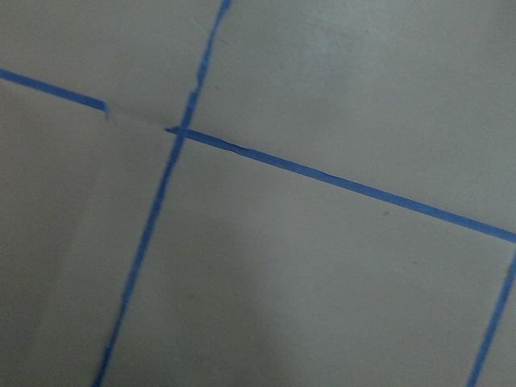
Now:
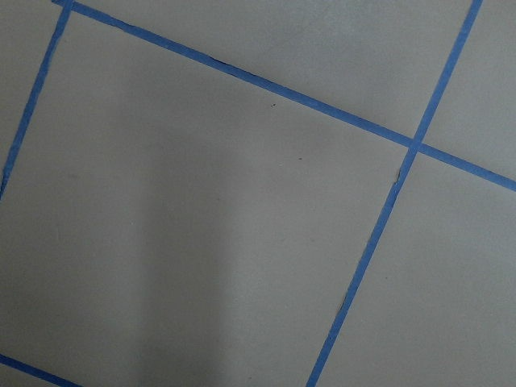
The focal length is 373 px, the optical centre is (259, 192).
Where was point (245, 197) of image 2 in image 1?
[363, 304]
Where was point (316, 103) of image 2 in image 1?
[426, 208]
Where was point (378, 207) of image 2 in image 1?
[493, 303]
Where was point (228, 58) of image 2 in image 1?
[339, 172]
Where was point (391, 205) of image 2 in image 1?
[505, 300]
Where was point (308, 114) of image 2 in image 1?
[419, 219]
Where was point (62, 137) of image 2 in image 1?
[181, 259]
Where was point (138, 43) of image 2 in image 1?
[251, 164]
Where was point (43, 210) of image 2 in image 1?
[165, 331]
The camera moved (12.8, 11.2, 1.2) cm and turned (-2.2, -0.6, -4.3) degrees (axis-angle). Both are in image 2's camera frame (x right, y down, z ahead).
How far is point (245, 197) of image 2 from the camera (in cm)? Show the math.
Match in image 1: (363, 304)
Lens distortion: small
Corrected for the turn = (363, 304) rotated by (2.2, 0.6, 4.3) degrees = (358, 296)
Parallax in x = 358 − 245 = 113 px
Pixels from centre = 358 − 259 = 99 px
Depth = (focal length × move right − pixels from centre × move ahead) / parallax = (373 × 12.8 − 99 × 1.2) / 113 = (4774.4 − 118.8) / 113 = 4655.6 / 113 = 41.2 cm
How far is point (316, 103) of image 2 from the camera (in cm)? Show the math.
Match in image 1: (426, 208)
Lens distortion: small
Corrected for the turn = (426, 208) rotated by (2.2, 0.6, 4.3) degrees = (429, 206)
Parallax in x = 429 − 316 = 113 px
Pixels from centre = 429 − 259 = 170 px
Depth = (focal length × move right − pixels from centre × move ahead) / parallax = (373 × 12.8 − 170 × 1.2) / 113 = (4774.4 − 204) / 113 = 4570.4 / 113 = 40.4 cm
